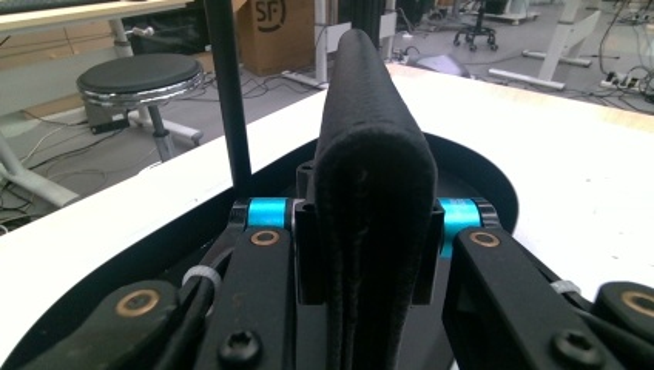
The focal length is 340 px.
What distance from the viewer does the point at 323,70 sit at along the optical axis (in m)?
2.145

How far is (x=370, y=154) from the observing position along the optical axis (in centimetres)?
6.0

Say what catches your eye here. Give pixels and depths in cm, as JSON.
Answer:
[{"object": "case", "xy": [370, 116], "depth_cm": 6.5}]

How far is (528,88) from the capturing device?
219.3 centimetres

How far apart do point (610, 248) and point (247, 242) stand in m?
0.243

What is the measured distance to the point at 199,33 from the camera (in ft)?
8.048

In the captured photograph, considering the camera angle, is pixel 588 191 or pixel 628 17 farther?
pixel 628 17

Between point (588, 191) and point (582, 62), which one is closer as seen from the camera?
point (588, 191)

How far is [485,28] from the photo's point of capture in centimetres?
311.0

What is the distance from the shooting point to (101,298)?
0.534ft

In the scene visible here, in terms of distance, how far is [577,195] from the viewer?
257mm

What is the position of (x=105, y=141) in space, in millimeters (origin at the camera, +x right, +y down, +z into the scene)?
(-1104, -219, 1657)

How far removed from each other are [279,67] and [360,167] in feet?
8.470

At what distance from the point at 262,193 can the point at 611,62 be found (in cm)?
332.0

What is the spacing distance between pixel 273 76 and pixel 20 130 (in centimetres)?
148.2

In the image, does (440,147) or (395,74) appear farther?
(395,74)

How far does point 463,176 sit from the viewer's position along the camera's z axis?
26.0cm

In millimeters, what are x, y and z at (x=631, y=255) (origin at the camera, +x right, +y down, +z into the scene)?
(190, 44, 207)
